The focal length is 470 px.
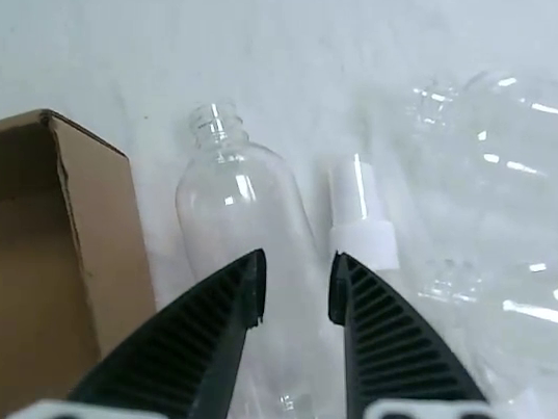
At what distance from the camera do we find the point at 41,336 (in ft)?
0.598

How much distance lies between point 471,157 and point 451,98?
24 millimetres

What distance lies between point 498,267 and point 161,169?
13.1 centimetres

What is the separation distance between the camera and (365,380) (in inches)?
3.48

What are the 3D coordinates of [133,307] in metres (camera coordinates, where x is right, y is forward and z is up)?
(-0.049, 0.158, -0.033)

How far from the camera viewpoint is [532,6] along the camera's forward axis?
0.177 metres

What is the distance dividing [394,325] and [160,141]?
12.6 cm

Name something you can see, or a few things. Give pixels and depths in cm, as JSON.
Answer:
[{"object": "box", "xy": [15, 231], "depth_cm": 19.2}]

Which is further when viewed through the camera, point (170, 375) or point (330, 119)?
point (330, 119)

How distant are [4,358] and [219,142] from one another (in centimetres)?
11.7

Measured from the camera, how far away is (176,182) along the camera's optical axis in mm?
186

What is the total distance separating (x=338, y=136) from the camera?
0.179m

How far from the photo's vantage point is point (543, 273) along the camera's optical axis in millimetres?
158

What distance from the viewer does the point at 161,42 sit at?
200mm

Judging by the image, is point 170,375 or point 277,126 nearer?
point 170,375

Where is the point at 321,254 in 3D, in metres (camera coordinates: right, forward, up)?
(0.016, 0.172, -0.016)

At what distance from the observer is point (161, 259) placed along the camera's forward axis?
18.1 centimetres

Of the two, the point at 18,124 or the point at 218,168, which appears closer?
the point at 18,124
